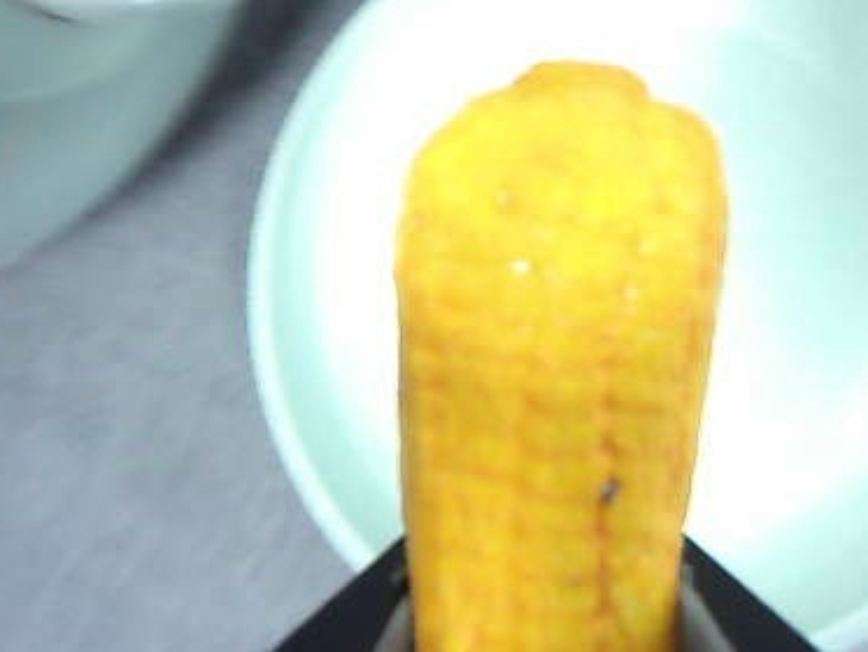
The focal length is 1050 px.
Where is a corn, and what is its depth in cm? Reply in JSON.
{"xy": [564, 217], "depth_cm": 9.3}
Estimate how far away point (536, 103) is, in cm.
9.8
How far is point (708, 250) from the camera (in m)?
0.098
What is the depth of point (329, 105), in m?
0.255
